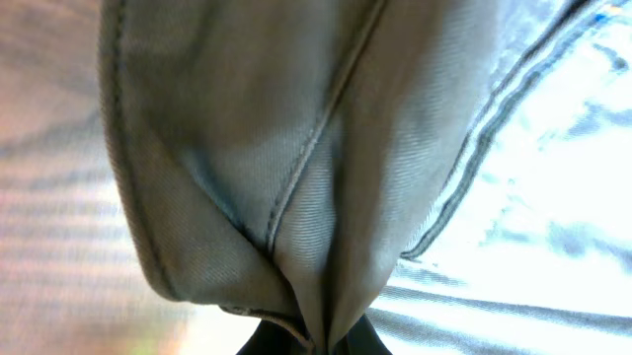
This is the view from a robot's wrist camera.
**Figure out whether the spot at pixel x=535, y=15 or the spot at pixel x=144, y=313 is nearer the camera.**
the spot at pixel x=535, y=15

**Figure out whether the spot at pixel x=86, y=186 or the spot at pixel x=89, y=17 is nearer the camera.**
the spot at pixel x=89, y=17

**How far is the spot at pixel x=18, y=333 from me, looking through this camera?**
11.4 centimetres

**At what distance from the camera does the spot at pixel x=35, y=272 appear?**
10.0 centimetres

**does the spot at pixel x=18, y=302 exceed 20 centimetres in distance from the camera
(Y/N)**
N

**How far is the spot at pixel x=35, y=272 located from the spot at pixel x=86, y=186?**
4.0 centimetres

